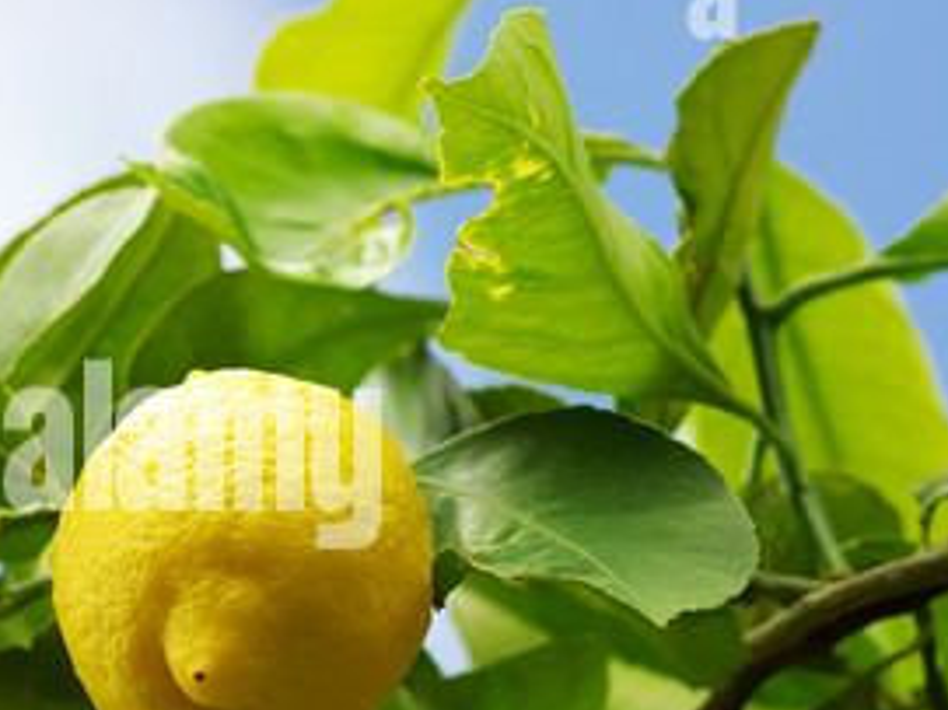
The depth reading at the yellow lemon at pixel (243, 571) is 43.3 centimeters.
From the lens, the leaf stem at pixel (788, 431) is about 56.7 centimeters away.
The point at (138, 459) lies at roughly 44.9 centimeters from the camera.
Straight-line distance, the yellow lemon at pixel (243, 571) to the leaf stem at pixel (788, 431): 17.7 centimeters.
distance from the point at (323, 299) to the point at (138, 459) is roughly 11.1 centimeters
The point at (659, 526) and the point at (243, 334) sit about 11.3 centimeters from each other.
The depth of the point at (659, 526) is 45.3 centimeters.
